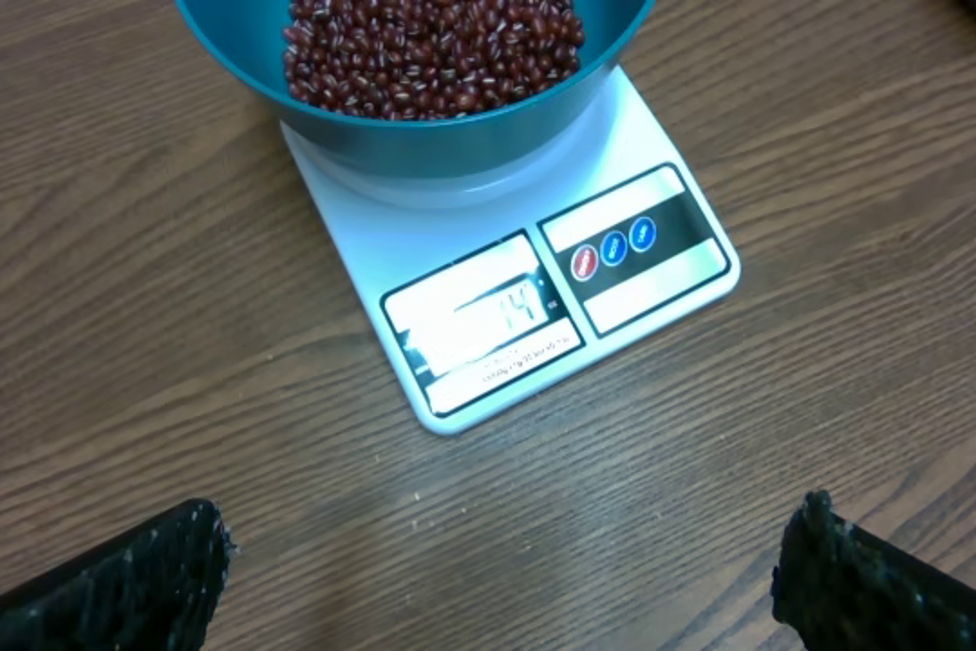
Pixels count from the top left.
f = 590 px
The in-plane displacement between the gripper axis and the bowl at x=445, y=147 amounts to 21 millimetres to the left and 41 millimetres up.
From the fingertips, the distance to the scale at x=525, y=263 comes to 162 millimetres.
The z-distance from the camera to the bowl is 187 millimetres.
